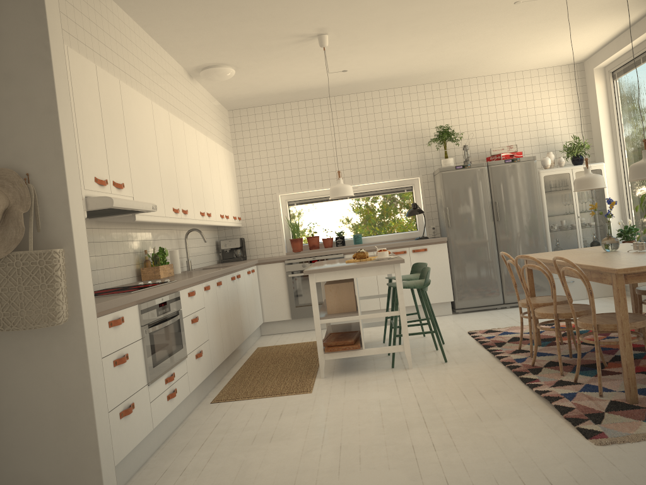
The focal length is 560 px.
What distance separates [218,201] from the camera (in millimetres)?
6177

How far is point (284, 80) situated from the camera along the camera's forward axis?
626 centimetres

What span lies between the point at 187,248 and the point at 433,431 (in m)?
3.43

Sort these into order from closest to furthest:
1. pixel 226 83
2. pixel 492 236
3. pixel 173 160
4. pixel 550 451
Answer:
pixel 550 451
pixel 173 160
pixel 226 83
pixel 492 236

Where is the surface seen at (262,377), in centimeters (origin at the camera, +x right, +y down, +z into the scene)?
(-51, 116, 466)

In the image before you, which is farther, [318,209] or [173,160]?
[318,209]

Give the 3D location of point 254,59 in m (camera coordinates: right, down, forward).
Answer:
(-0.67, -1.74, 5.44)

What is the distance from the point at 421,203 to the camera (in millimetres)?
7331

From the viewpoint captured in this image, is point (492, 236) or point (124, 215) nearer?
point (124, 215)

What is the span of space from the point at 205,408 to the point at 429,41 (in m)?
4.00

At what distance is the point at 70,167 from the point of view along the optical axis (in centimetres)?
240

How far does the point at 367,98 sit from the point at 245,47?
2.49 meters

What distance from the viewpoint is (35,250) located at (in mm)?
2368

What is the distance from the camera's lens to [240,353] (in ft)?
18.3

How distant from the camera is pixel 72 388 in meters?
2.36

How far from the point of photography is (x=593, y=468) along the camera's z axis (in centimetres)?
237

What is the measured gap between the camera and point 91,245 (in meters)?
3.80

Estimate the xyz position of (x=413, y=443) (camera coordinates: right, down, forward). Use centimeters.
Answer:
(47, 105, 289)

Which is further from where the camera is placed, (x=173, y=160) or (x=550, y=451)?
(x=173, y=160)

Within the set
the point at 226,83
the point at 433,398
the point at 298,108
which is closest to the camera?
the point at 433,398

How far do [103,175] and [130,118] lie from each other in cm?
71

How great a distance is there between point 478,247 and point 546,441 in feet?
13.5

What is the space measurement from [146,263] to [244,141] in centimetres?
320
